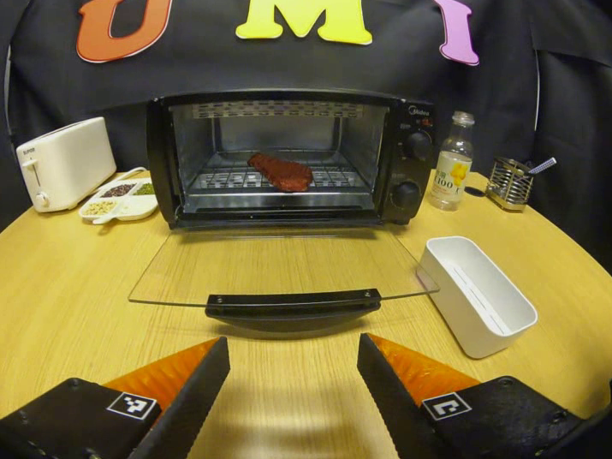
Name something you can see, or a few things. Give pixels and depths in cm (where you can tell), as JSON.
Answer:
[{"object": "handle", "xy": [293, 308], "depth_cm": 19.0}, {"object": "electric oven", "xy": [284, 157]}]

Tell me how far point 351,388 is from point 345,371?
0.056 feet

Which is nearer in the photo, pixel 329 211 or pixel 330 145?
pixel 329 211

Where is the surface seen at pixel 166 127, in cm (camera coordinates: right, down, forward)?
(-14.7, -12.3, 24.4)

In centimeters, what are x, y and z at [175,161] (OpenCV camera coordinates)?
(-14.8, -8.8, 27.8)

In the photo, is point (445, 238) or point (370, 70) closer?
point (445, 238)

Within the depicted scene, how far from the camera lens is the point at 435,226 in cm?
37.1

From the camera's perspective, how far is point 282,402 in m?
0.152

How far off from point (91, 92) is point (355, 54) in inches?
25.75

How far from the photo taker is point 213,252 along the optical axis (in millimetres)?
304

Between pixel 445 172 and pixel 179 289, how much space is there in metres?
0.408

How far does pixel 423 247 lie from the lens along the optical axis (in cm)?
32.5

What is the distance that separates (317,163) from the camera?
46.1 centimetres

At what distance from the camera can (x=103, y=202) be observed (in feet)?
1.188

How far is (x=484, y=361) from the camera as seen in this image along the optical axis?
6.75 inches

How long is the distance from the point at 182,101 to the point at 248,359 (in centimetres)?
27.5

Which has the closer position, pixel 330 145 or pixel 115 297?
pixel 115 297

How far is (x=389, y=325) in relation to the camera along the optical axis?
21.8 centimetres
